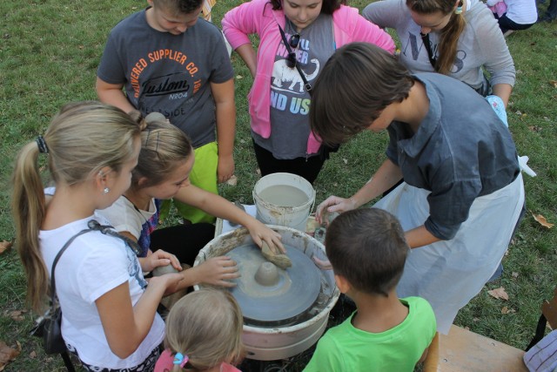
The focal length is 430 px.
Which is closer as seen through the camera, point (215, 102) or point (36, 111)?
point (215, 102)

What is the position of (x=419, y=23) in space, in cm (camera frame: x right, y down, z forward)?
(88, -102, 269)

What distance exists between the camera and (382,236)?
1.59m

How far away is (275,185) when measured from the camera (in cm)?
284

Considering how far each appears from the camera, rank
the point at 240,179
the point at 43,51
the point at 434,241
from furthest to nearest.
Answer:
1. the point at 43,51
2. the point at 240,179
3. the point at 434,241

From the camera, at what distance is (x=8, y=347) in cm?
269

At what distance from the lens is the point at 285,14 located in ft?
8.89

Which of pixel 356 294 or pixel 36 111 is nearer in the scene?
pixel 356 294

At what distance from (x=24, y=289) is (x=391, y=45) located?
3052 millimetres

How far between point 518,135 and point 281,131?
3402 millimetres

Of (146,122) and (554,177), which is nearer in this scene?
(146,122)

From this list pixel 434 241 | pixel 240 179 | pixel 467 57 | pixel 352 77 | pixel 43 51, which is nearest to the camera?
pixel 352 77

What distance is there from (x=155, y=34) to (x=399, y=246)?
70.9 inches

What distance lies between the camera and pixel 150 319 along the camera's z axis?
179cm

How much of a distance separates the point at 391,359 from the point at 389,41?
207 cm

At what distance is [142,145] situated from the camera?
1976 millimetres

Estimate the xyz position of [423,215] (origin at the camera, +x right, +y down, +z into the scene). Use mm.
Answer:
(788, 161, 2342)

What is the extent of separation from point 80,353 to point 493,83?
294 cm

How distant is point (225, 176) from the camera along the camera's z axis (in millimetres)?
3076

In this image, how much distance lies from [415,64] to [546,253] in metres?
2.00

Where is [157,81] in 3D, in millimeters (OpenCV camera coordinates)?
(-729, -627, 2586)

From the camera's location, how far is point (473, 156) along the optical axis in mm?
1684

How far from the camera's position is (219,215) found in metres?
2.48
